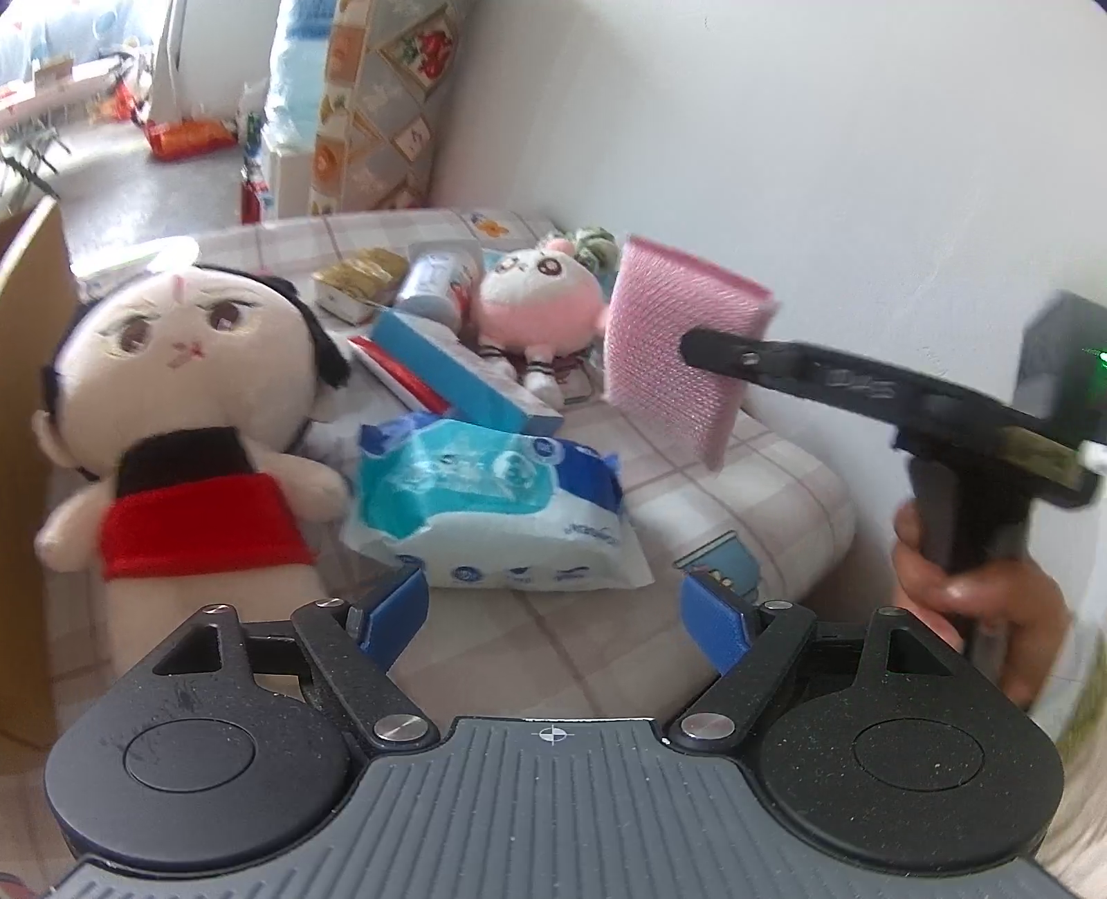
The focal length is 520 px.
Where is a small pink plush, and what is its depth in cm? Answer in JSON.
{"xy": [540, 304], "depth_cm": 32.4}
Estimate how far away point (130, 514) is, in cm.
13.9
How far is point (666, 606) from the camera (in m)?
0.242
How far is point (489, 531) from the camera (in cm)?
20.4
